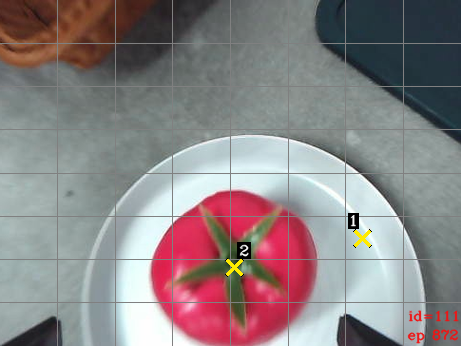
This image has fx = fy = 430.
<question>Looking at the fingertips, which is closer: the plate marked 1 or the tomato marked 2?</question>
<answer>Closest is the tomato.</answer>
